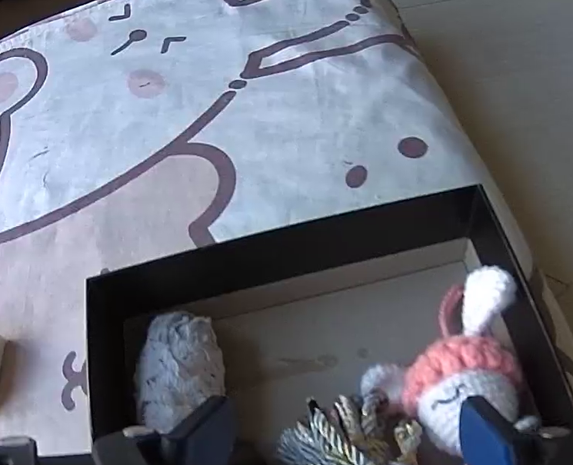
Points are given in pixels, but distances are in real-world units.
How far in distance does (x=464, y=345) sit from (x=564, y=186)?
385 millimetres

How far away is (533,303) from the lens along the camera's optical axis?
22.4 centimetres

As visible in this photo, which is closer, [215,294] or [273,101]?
[215,294]

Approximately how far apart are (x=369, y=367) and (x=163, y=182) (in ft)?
0.636

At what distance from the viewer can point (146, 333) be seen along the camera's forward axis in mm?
294

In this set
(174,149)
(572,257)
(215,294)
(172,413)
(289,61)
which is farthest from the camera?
(572,257)

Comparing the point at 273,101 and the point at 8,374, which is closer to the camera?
the point at 8,374

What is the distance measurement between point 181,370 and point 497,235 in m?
0.158

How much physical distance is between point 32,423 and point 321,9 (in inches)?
15.85

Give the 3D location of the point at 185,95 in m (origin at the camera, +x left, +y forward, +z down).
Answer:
(0.081, 0.444, -0.109)

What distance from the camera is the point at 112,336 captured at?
0.278 metres

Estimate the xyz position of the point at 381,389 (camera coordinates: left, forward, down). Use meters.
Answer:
(-0.043, 0.255, 0.072)

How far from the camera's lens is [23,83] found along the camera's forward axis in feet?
1.664

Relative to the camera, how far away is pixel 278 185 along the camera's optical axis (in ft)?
1.220

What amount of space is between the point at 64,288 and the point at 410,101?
273 mm

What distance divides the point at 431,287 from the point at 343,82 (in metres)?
0.186

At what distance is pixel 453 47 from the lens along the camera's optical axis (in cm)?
69.4

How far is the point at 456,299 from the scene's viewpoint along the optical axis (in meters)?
0.297

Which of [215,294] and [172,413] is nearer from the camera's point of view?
[172,413]

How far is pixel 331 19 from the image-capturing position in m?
0.473

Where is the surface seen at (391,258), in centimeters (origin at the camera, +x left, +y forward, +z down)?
(-5.5, 30.0, 1.4)

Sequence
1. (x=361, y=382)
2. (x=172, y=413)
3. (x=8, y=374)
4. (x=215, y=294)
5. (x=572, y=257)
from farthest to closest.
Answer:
(x=572, y=257) > (x=8, y=374) > (x=215, y=294) > (x=361, y=382) > (x=172, y=413)

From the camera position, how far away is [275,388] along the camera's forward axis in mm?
291
